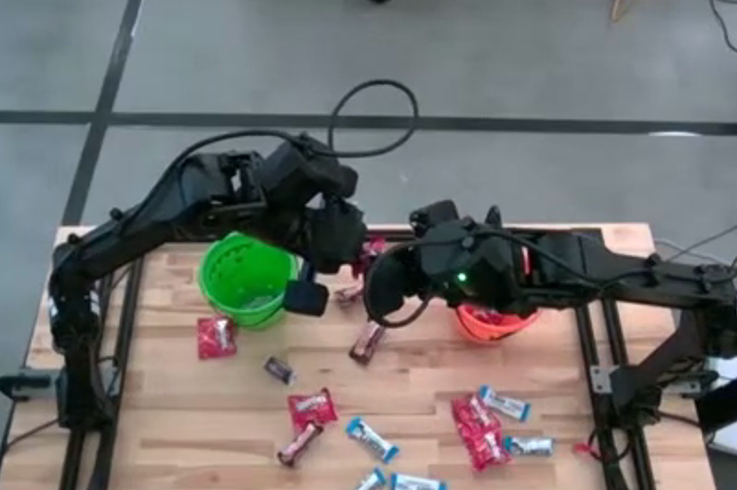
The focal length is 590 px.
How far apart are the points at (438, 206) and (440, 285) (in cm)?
8.6
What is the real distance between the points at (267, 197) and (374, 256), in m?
0.182
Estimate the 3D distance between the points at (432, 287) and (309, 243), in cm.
14.8
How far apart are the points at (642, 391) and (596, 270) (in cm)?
39.6
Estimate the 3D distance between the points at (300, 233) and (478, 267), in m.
0.218
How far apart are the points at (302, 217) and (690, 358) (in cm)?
52.4
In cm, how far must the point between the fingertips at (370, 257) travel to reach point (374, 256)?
1.7
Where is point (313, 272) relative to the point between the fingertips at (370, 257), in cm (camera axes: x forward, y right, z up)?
-2.9, -7.1, -2.1
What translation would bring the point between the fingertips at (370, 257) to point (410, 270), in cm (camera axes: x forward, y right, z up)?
-7.7, 4.2, -2.3
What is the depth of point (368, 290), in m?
0.636
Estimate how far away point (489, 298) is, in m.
0.611
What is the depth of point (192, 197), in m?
0.573
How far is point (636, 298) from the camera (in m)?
0.607
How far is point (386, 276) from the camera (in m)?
0.618
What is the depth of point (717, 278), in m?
0.612
